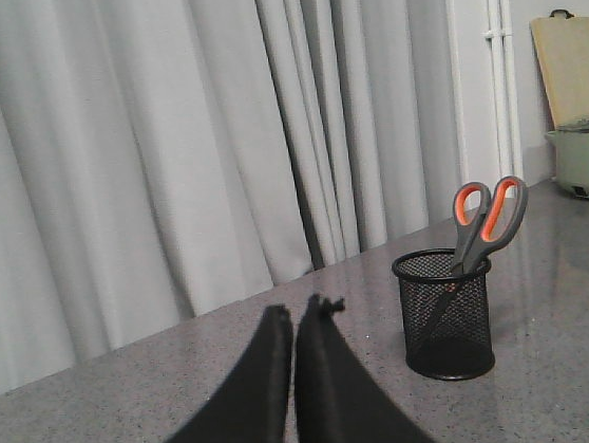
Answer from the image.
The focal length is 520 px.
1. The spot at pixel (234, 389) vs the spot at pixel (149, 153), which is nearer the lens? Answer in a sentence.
The spot at pixel (234, 389) and the spot at pixel (149, 153) differ in depth, and the closer of them is the spot at pixel (234, 389).
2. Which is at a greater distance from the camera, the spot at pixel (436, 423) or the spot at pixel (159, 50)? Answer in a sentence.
When the spot at pixel (436, 423) and the spot at pixel (159, 50) are compared by camera distance, the farther is the spot at pixel (159, 50).
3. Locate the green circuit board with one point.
No green circuit board in view, so I can't say.
